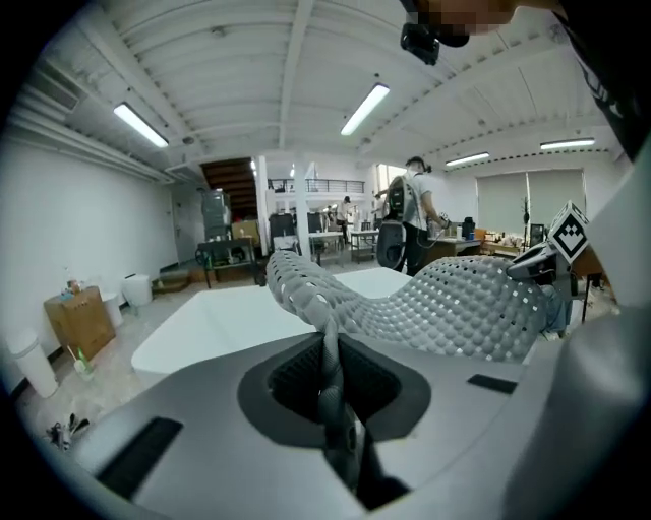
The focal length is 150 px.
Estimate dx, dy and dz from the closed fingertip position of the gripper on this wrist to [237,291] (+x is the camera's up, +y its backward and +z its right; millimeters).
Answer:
(-164, -797, -596)

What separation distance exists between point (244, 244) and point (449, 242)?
2.964m

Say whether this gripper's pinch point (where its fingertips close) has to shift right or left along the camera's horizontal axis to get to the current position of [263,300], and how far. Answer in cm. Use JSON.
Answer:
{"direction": "left", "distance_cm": 36.7}

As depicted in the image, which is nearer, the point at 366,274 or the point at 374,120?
the point at 366,274

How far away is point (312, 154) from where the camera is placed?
118.30 inches

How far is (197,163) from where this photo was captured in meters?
2.281

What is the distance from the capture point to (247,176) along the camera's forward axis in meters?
3.255

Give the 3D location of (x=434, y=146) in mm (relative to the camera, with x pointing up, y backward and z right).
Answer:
(2694, -2755, 2560)

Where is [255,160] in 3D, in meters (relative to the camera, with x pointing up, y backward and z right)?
(2.138, -2.844, -1.568)

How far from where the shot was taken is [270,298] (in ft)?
2.747

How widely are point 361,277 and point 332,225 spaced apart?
101.61 inches

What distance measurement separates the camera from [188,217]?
3384mm

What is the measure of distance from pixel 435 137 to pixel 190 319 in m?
4.509

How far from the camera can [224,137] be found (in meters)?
2.084

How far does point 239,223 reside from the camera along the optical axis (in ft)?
9.074

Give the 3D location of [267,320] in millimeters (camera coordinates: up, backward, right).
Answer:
(-275, -632, -271)

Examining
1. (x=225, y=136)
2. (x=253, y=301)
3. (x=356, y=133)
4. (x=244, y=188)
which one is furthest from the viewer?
(x=244, y=188)

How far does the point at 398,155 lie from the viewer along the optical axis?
11.541 ft

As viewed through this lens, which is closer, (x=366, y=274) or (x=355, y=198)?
(x=366, y=274)

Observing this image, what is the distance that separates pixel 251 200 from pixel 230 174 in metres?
0.925

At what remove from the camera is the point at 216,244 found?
2.334 meters

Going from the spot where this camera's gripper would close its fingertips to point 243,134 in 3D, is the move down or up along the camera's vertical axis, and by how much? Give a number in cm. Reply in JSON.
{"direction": "up", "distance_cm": 233.8}

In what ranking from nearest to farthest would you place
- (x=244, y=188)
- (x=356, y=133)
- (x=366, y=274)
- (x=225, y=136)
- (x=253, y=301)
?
(x=253, y=301) → (x=366, y=274) → (x=225, y=136) → (x=356, y=133) → (x=244, y=188)

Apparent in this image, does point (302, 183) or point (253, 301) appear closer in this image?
point (253, 301)

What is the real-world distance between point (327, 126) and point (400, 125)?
4.235 ft

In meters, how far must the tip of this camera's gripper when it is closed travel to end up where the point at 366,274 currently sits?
1.075

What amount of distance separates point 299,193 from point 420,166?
234.1 centimetres
